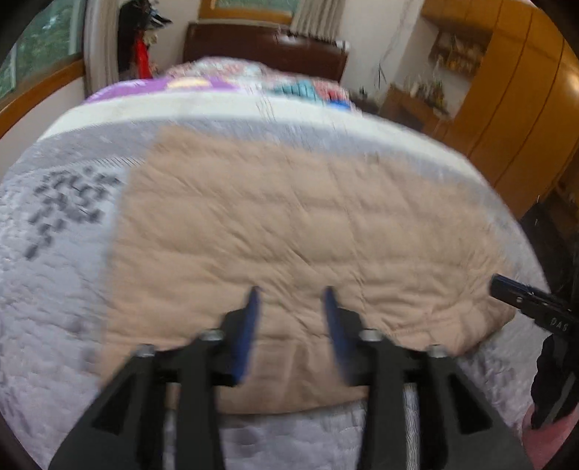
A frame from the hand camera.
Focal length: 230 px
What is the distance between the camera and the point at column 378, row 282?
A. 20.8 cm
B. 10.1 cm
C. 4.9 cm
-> A. 20.8 cm
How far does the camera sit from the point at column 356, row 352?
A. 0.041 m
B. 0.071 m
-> B. 0.071 m
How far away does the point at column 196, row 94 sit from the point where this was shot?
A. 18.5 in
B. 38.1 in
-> A. 18.5 in
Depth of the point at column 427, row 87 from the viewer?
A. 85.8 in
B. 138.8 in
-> A. 85.8 in
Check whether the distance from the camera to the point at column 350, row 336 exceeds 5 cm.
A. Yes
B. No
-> A. Yes
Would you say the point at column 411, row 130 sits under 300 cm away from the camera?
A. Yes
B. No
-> A. Yes
